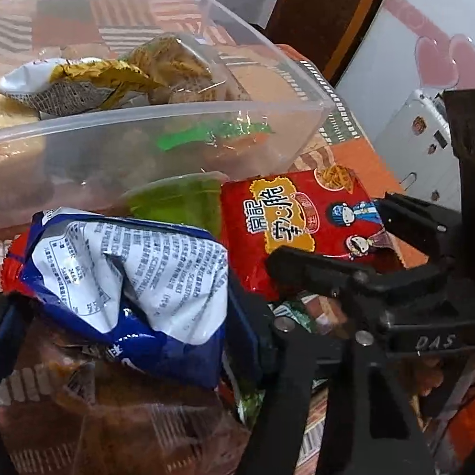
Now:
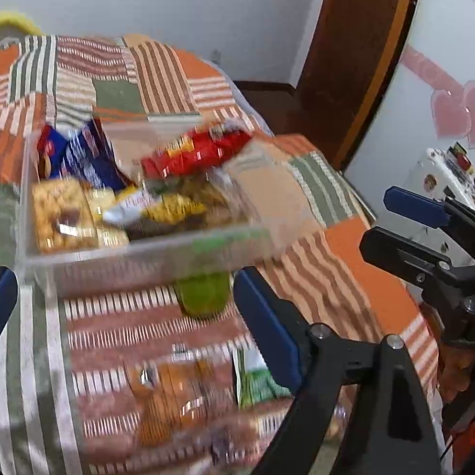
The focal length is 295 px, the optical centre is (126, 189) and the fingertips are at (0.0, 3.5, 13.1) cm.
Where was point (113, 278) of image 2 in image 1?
[27, 204]
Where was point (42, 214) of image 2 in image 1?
out of view
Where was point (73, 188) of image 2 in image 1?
out of view
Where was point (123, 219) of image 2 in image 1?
[26, 86]
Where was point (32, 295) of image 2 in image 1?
out of view
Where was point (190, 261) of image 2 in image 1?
[153, 169]
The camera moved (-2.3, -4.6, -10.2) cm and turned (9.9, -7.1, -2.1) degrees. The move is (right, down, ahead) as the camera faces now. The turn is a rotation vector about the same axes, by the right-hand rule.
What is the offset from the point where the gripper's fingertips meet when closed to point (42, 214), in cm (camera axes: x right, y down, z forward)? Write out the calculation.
Match in image 1: out of view, so can't triangulate
Depth ~ 22.6 cm
Right of the camera ~ -6.6 cm
Down from the camera ~ 2.0 cm
Offset = (right, down, depth) - fingertips = (-6.6, 2.0, 22.6) - (0.0, 3.5, 13.1) = (-6.6, -1.5, 9.5) cm
Is that point where the fingertips would close? no
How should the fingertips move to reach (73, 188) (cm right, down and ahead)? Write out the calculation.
Match in image 1: out of view, so can't triangulate
Depth ~ 24.7 cm
Right of the camera = (x - centre x) * depth / focal length = (73 - 126) * 24.7 / 295 = -4.4 cm
Down from the camera = (y - centre y) * depth / focal length = (188 - 189) * 24.7 / 295 = -0.1 cm
Offset = (right, down, depth) - fingertips = (-4.4, -0.1, 24.7) - (0.0, 3.5, 13.1) = (-4.4, -3.6, 11.6) cm
Is that point where the fingertips would close? no
